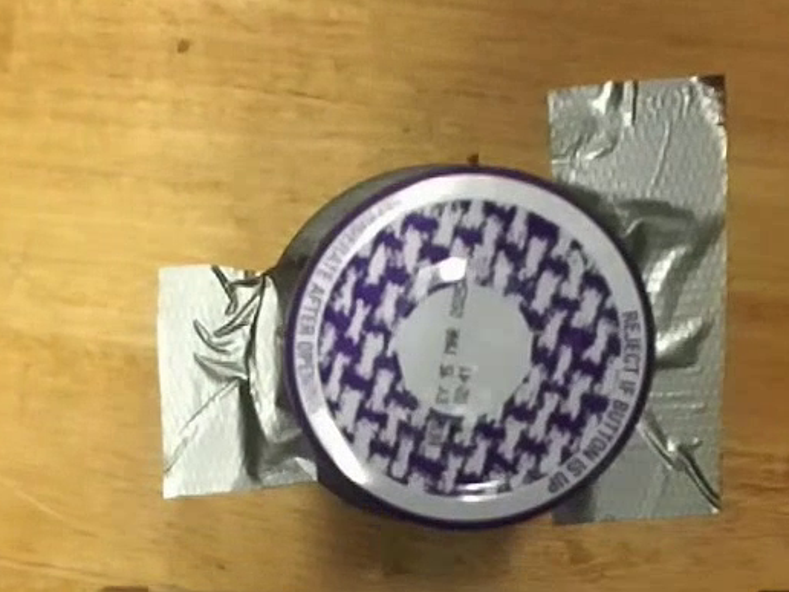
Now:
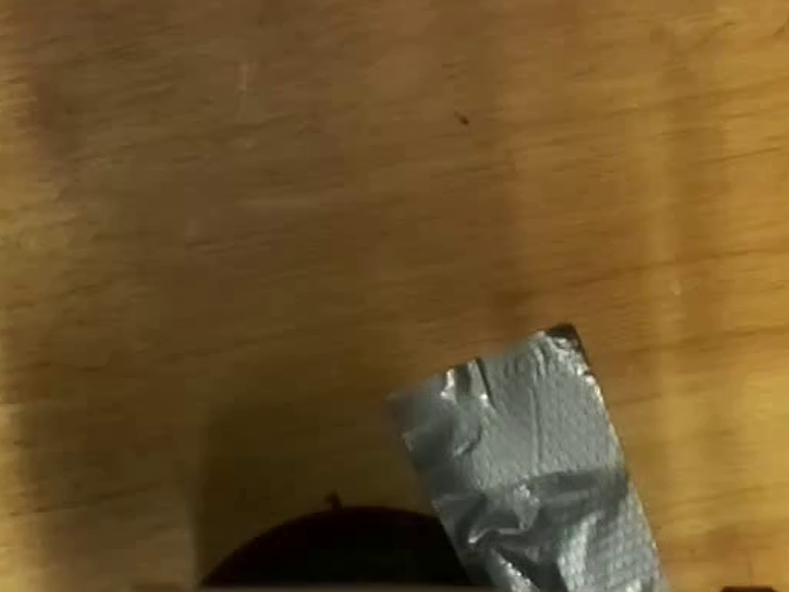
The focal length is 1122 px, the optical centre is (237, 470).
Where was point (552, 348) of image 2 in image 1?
[699, 93]
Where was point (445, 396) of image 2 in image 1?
[596, 104]
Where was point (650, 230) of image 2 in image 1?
out of view
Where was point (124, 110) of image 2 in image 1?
out of view
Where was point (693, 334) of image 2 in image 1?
out of view
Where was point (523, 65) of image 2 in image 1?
out of view
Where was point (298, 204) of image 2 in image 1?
out of view
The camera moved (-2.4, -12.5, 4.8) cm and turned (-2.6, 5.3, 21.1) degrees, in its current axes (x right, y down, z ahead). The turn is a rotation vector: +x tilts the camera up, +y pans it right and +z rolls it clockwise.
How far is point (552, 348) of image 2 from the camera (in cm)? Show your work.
In image 1: (699, 93)
Lens distortion: small
Corrected for the turn = (699, 93) rotated by (2.6, -5.3, -21.1) degrees = (419, -75)
Shift in y = -75 − 348 = -423 px
Pixels from centre = -75 − 470 = -545 px
Depth = (focal length × move down − pixels from centre × move ahead) / shift = (1122 × (-12.5) − (-545) × 4.8) / (-423) = (-14025 − (-2616)) / (-423) = -11409 / (-423) = 27.0 cm
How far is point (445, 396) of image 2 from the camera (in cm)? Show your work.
In image 1: (596, 104)
Lens distortion: small
Corrected for the turn = (596, 104) rotated by (2.6, -5.3, -21.1) degrees = (329, -31)
Shift in y = -31 − 396 = -427 px
Pixels from centre = -31 − 470 = -501 px
Depth = (focal length × move down − pixels from centre × move ahead) / shift = (1122 × (-12.5) − (-501) × 4.8) / (-427) = (-14025 − (-2404.8)) / (-427) = -11620.2 / (-427) = 27.2 cm
